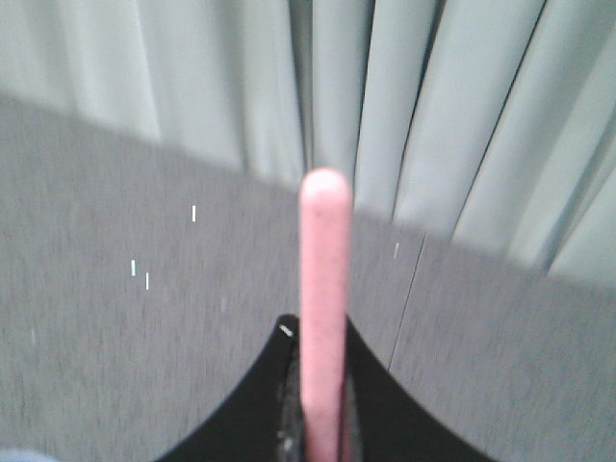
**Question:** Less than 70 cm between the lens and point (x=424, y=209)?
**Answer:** yes

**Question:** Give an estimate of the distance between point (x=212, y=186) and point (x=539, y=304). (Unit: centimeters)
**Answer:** Looks like 37.7 cm.

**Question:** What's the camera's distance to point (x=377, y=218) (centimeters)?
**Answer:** It's roughly 55.5 cm from the lens.

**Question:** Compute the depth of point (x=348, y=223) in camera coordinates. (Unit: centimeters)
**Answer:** It's 7.0 cm away.

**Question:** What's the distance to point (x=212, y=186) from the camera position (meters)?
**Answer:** Looks like 0.564 m.

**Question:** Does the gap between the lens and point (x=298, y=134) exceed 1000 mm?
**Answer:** no

